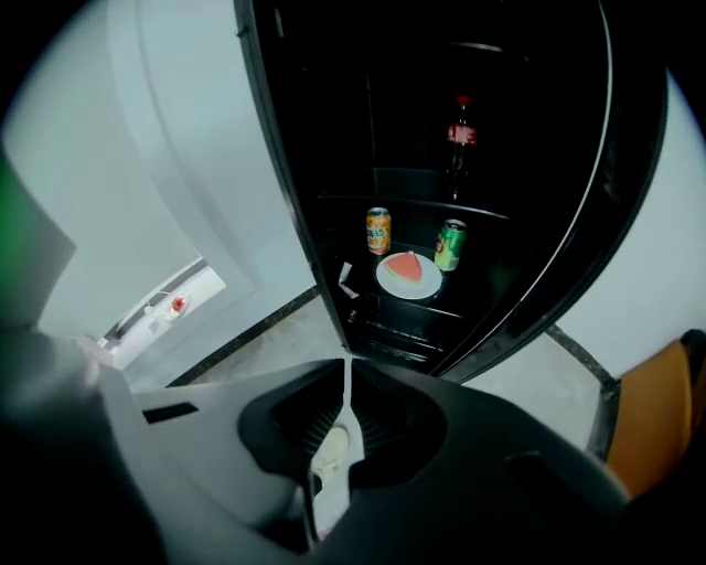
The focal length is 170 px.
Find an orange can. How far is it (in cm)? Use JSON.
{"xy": [378, 222], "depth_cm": 38.7}
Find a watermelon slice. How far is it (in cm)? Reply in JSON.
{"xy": [405, 265], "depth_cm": 36.2}
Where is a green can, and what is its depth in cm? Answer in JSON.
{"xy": [452, 236], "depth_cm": 32.8}
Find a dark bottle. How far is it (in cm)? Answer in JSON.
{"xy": [455, 185], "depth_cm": 29.7}
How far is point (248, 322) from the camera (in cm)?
75.5
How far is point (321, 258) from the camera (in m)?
0.309
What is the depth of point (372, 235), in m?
0.412
